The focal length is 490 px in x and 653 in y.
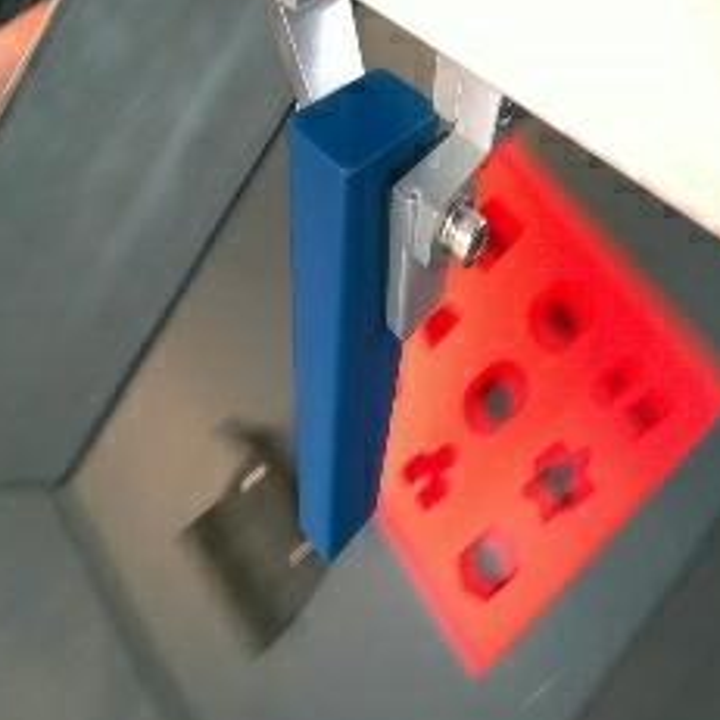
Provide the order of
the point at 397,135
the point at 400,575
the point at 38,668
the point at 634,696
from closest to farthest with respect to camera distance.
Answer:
1. the point at 397,135
2. the point at 634,696
3. the point at 400,575
4. the point at 38,668

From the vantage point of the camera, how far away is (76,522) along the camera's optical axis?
567 mm

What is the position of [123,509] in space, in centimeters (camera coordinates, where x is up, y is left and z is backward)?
(-12.8, 27.0, -54.7)

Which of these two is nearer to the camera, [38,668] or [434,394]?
[434,394]

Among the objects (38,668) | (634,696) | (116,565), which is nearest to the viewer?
(634,696)

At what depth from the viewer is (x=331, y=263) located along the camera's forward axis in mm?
121

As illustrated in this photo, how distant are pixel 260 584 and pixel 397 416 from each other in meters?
0.191

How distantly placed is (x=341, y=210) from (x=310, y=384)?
53 millimetres

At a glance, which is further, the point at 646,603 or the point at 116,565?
the point at 116,565

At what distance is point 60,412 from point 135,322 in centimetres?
12.1

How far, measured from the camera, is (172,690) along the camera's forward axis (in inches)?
19.54

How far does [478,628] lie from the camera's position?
361 mm

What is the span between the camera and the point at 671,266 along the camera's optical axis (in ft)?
1.295

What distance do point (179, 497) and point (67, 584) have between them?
0.148 metres

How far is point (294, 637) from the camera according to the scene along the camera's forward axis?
0.460m

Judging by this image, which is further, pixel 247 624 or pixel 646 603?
pixel 247 624

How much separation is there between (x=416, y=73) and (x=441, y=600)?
377mm

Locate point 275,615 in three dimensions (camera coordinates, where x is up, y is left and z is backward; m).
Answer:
(-0.181, 0.079, -0.455)

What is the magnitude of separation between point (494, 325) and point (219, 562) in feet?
1.003

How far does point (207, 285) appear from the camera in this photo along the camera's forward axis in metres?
0.547

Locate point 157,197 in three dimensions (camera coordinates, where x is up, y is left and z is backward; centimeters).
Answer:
(13.2, 21.9, -52.4)

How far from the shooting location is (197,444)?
20.63 inches

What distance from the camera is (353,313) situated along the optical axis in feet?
0.429
